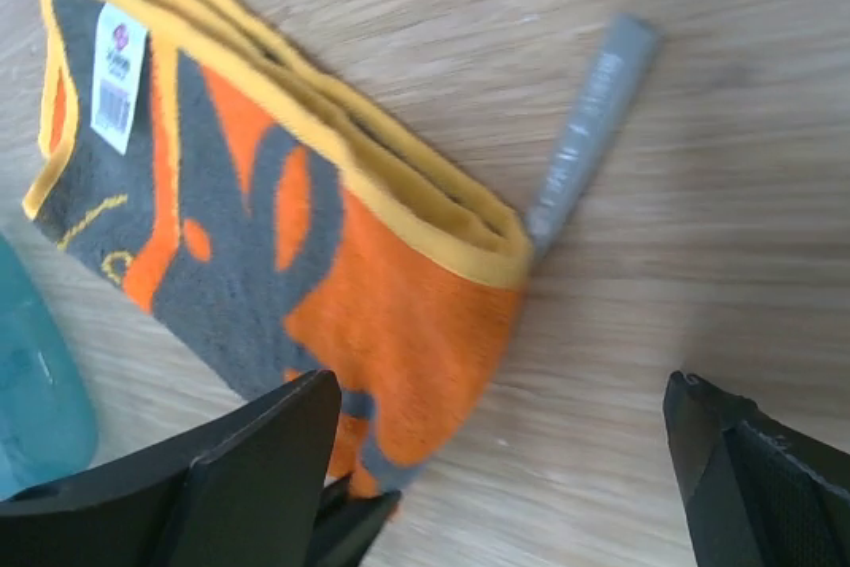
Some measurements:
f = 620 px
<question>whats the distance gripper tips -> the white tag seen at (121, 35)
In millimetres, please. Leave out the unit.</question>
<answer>204</answer>
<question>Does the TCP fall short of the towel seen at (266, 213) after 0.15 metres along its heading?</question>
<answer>No</answer>
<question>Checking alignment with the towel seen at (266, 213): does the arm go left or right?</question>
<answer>left</answer>
